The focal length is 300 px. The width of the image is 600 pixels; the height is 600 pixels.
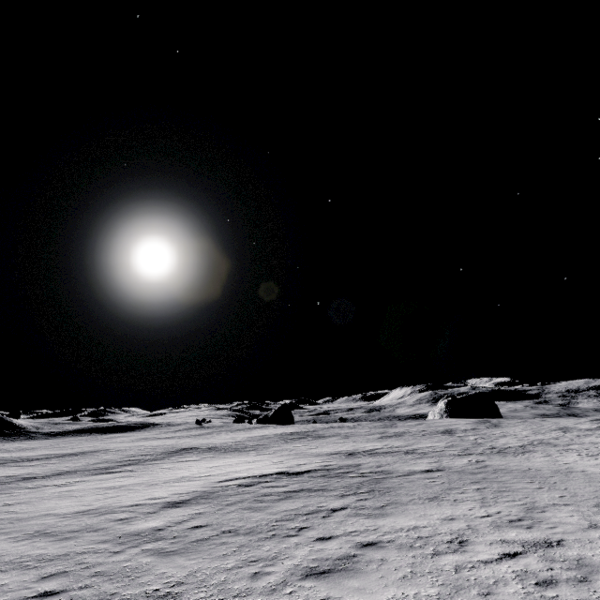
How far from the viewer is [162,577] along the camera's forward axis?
6.18 m

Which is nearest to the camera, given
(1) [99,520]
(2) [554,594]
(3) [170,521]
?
(2) [554,594]

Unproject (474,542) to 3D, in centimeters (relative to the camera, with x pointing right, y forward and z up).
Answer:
(411, 705, -570)

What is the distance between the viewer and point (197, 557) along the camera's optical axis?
23.1 feet

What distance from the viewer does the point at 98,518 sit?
425 inches

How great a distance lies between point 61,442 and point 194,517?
61861 mm

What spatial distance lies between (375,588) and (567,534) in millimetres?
5452

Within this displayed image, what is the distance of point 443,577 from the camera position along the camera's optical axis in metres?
5.53

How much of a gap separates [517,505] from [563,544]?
3.37 metres

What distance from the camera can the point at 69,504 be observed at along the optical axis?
44.1ft

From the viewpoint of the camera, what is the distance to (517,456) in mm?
19125

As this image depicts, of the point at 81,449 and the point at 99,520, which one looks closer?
the point at 99,520

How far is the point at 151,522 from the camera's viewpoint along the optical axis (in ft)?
32.7

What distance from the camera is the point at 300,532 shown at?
8.27 m

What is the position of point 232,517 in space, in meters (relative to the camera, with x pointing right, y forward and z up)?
(-2.25, 9.95, -7.23)

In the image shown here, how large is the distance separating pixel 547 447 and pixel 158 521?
25.8 m

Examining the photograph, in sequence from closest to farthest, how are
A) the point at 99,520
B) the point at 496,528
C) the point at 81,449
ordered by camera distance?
the point at 496,528
the point at 99,520
the point at 81,449

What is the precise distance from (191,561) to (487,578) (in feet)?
20.0

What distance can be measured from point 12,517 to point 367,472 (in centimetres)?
1579

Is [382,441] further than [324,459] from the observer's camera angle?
Yes

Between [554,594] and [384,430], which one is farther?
[384,430]

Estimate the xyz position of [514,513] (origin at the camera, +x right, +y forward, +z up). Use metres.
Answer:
(6.39, 8.95, -6.37)

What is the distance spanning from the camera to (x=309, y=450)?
2856 cm
